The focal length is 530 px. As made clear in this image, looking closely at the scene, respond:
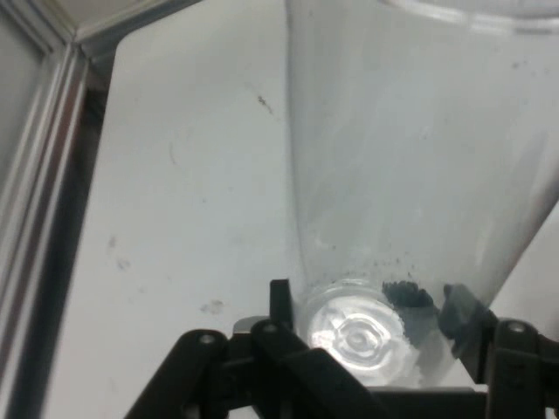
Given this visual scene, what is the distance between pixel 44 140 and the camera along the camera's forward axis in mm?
777

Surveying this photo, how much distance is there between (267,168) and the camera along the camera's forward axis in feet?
1.68

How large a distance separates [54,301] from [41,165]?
0.21m

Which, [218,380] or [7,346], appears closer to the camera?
[218,380]

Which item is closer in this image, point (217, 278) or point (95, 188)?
point (217, 278)

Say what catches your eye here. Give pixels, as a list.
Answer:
- cup [410, 175]

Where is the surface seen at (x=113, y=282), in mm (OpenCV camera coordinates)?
(-156, 69, 497)

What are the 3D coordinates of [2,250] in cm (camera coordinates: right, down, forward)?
(-32.0, 4.8, 61.5)

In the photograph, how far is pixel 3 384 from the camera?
1.623ft

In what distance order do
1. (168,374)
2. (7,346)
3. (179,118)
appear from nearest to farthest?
(168,374) < (7,346) < (179,118)

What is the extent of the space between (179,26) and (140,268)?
0.41 m

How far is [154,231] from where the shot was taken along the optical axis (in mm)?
518

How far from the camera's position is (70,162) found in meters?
0.80

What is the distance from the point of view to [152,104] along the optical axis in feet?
2.17

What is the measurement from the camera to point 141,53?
753mm

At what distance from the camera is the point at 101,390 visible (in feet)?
1.41

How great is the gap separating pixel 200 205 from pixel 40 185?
1.018 feet

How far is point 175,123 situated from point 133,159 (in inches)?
2.51
